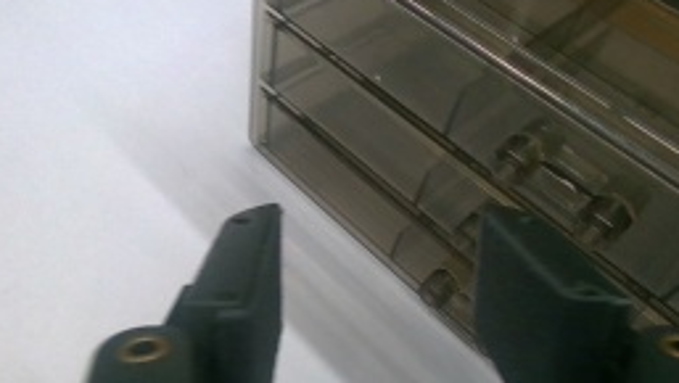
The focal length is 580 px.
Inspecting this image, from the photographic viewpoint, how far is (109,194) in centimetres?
22.2

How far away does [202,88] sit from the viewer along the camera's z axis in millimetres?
264

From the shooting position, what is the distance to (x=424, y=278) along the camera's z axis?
0.678 ft

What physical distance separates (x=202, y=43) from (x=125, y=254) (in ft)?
0.399

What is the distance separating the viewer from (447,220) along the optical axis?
7.27 inches

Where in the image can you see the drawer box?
[553,67]

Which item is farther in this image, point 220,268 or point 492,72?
point 492,72

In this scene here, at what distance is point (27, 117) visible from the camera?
0.240 metres

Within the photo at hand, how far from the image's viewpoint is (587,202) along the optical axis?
142mm

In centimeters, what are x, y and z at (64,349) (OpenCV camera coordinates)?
(-9.0, 5.2, 18.3)

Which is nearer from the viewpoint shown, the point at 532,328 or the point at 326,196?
the point at 532,328

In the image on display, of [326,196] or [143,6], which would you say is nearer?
[326,196]

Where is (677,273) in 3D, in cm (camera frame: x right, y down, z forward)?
(8.0, 2.0, 13.8)

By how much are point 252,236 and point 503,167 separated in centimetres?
9.0

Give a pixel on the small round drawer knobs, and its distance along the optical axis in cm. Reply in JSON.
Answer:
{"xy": [558, 178], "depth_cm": 14.5}

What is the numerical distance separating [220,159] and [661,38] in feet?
0.580

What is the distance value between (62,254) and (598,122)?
178mm

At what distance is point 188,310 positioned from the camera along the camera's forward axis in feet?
0.234

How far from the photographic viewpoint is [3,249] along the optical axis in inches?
7.91
